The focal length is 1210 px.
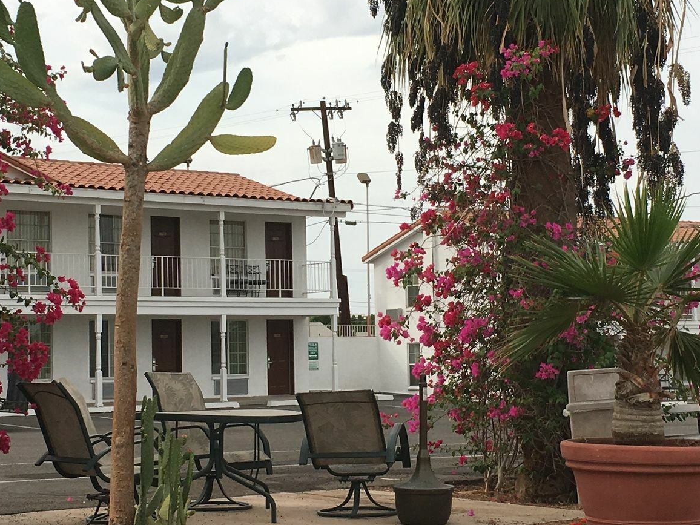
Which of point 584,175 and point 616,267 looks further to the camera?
point 584,175

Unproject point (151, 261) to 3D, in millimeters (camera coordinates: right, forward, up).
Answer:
(-5207, 31598, 15)

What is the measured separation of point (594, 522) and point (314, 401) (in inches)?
122

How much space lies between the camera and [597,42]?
10592mm

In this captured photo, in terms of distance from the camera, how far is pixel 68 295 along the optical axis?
8.63 m

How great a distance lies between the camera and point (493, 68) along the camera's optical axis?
416 inches

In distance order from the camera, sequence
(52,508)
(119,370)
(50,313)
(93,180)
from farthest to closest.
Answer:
(93,180) → (52,508) → (50,313) → (119,370)

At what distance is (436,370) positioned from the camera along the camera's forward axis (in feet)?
35.0

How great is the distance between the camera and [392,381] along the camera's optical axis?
1569 inches

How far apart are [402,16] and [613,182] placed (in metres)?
2.43

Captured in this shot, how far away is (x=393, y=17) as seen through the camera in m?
11.0

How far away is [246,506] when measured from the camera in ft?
32.0

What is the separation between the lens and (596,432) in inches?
346

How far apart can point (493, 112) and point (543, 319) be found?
418cm

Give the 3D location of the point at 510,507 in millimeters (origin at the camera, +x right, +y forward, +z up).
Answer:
(1298, 9768, -1982)

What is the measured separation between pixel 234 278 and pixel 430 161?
2221 centimetres

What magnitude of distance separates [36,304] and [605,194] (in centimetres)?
517

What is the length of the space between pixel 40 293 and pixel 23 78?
2441cm

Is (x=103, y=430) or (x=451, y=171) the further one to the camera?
(x=103, y=430)

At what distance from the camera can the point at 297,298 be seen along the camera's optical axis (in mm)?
33489

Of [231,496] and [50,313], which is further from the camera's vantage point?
[231,496]

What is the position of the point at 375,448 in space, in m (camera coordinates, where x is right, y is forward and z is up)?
(0.19, 9.13, -1.41)

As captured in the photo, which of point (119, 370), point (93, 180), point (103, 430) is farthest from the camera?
point (93, 180)
